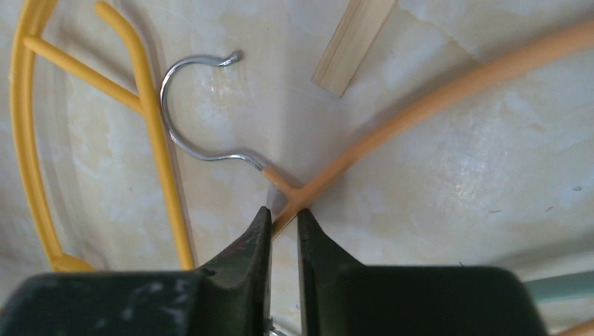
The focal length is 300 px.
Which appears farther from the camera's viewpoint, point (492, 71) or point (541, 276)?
point (541, 276)

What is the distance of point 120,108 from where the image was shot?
0.152 metres

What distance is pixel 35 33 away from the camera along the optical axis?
0.436 feet

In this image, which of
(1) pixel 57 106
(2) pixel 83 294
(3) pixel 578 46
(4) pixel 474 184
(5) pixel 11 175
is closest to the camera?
(2) pixel 83 294

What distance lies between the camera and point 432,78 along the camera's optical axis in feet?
0.374

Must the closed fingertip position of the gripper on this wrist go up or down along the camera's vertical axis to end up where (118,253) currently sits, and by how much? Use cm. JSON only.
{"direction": "down", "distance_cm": 3.5}

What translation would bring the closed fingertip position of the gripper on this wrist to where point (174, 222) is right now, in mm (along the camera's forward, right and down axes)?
(15, -63, 8)

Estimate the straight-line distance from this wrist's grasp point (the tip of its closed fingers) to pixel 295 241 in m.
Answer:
0.021

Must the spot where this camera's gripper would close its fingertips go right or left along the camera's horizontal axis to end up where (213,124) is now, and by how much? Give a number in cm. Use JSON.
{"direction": "left", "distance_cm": 3.6}

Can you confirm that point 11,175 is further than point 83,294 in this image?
Yes

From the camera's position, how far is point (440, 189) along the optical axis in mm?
131

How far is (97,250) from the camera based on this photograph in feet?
0.665

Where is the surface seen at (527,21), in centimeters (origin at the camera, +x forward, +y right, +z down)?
(10.0, 7.7, -5.0)

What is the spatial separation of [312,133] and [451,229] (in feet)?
0.254

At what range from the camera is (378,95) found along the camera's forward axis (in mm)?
121

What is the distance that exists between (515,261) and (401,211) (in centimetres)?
5.7

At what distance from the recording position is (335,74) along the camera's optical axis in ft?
0.398

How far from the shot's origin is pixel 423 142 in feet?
0.408

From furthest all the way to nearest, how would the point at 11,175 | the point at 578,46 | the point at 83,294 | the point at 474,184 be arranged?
the point at 11,175
the point at 474,184
the point at 578,46
the point at 83,294

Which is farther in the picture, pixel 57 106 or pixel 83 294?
pixel 57 106

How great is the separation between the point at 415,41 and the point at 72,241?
9.41 inches

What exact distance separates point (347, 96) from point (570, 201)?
0.099 m

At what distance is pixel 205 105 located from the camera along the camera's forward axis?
0.140m

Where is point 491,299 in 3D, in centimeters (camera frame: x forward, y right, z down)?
(3.2, 2.1, 1.4)

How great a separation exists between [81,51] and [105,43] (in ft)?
0.051

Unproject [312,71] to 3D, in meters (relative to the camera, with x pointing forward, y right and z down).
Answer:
(0.123, 0.006, -0.040)

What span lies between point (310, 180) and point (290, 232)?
33mm
